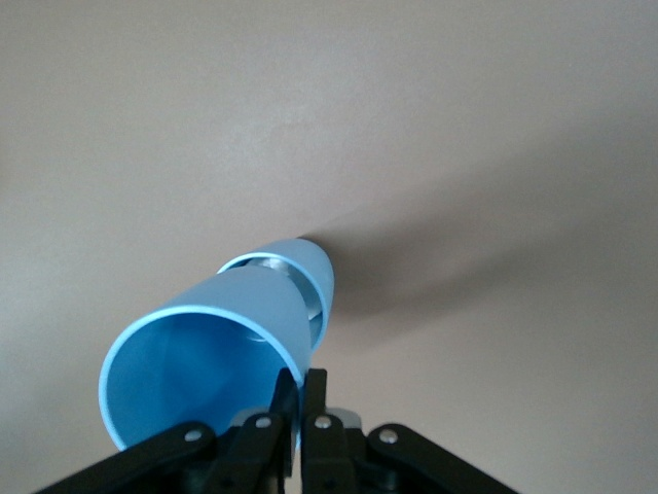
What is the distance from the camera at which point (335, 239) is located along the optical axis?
343mm

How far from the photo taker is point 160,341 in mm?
193

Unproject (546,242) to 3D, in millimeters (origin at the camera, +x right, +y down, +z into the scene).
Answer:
(172, -5, 317)

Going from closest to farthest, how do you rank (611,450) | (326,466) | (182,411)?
(326,466), (182,411), (611,450)

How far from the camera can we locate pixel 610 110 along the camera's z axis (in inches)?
11.42

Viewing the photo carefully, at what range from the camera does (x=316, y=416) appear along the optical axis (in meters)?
0.121

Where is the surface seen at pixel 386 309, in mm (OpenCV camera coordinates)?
(48, 53, 350)

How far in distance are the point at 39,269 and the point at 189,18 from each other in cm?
28.4

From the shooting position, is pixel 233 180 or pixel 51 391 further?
pixel 51 391

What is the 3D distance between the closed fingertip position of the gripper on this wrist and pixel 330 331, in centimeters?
20.0

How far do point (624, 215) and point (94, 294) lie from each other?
47.7cm

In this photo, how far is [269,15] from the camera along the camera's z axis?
311 mm

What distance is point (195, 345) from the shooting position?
0.216 meters

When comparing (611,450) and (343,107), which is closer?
(343,107)

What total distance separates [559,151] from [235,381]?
28.3 cm

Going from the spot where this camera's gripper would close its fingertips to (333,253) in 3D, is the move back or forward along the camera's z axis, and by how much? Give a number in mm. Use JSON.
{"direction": "forward", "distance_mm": 182}

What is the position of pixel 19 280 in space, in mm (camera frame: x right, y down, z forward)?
(-319, 33, 403)

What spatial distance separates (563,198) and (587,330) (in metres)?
0.114

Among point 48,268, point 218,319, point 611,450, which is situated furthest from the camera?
point 48,268

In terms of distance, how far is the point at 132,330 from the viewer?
15.1cm

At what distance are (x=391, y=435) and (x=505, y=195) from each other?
25.7 cm

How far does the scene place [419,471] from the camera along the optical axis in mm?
95

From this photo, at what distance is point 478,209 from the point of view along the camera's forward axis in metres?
0.320

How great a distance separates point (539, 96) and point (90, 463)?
0.574 meters

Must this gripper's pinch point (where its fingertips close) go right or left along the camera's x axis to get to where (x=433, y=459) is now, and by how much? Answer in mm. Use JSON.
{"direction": "right", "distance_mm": 36}

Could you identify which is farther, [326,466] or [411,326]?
[411,326]

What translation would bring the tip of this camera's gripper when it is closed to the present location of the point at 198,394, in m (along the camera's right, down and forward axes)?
(-0.057, 0.014, 0.037)
